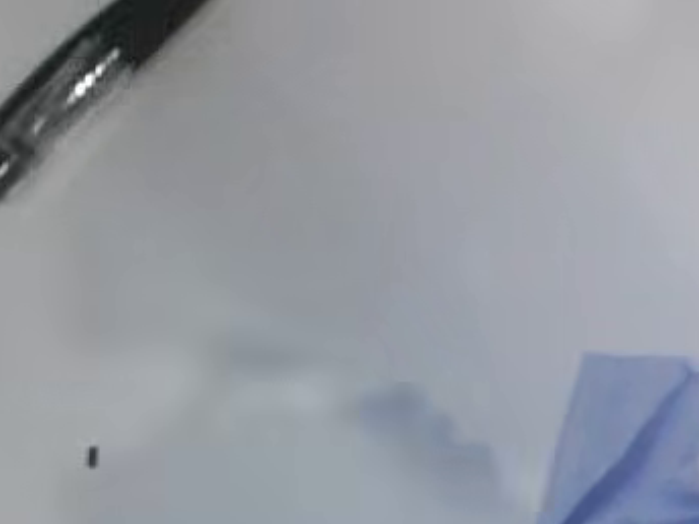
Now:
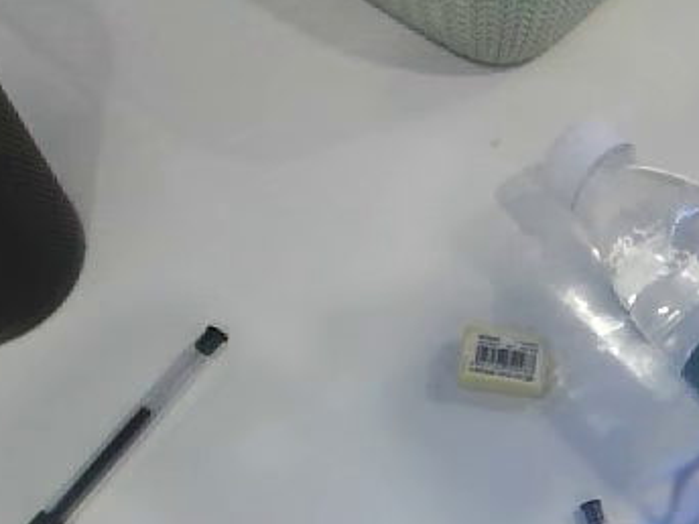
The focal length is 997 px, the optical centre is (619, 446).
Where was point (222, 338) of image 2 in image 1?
out of view
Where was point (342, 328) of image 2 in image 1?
out of view
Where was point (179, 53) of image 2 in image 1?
out of view
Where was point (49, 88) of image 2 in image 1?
out of view
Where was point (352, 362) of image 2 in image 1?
out of view
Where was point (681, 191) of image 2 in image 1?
out of view
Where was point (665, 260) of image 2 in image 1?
out of view
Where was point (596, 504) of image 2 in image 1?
out of view
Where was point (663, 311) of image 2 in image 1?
out of view
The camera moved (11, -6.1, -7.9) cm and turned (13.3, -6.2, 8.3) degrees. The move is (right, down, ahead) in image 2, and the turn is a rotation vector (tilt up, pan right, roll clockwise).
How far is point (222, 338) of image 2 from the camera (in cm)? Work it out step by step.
Same point in image 1: out of view, so can't triangulate
Estimated depth ≈ 35.9 cm
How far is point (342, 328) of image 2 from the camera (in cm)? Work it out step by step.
Same point in image 1: out of view, so can't triangulate
Estimated depth ≈ 37.1 cm
